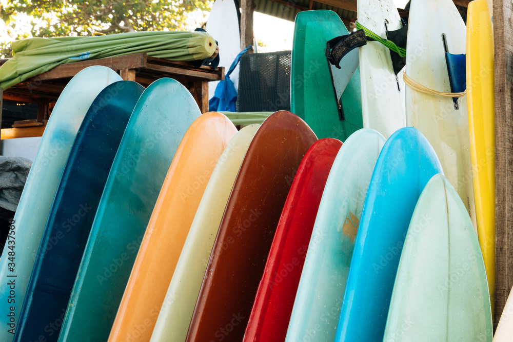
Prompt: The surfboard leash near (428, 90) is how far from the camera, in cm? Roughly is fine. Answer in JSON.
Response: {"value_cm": 451}

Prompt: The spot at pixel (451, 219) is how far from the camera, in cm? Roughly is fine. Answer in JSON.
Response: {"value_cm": 312}

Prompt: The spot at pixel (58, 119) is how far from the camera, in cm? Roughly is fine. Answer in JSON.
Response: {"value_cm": 396}

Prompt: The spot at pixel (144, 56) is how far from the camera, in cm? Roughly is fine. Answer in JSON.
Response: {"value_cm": 604}

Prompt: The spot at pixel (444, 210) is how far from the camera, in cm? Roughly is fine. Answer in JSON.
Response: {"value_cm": 311}

